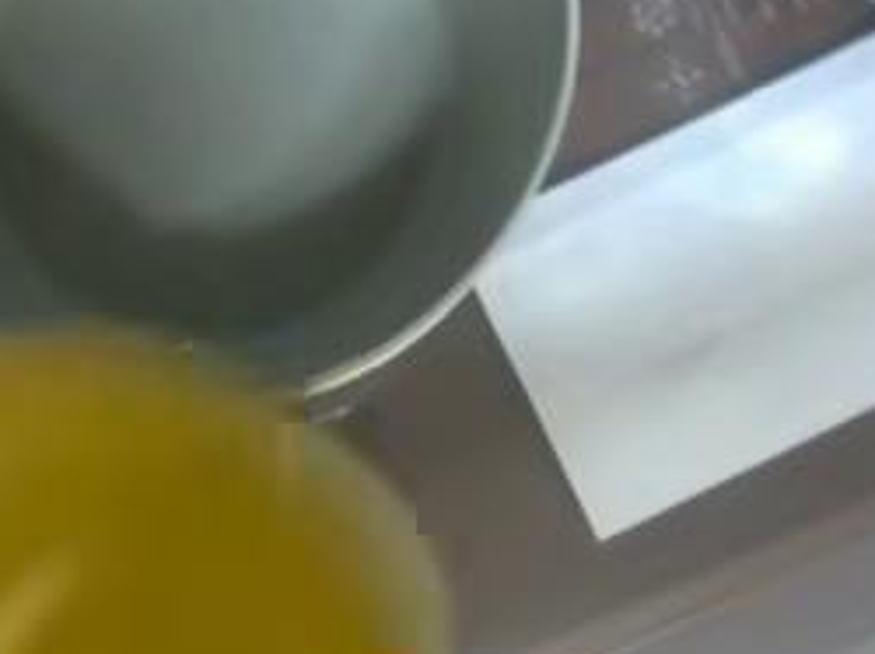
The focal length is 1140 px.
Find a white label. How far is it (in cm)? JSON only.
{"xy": [796, 264], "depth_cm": 23.7}
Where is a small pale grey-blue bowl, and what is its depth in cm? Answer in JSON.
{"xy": [166, 75], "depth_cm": 21.8}
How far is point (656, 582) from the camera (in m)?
0.239
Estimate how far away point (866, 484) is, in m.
0.239
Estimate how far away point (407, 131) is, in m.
0.215
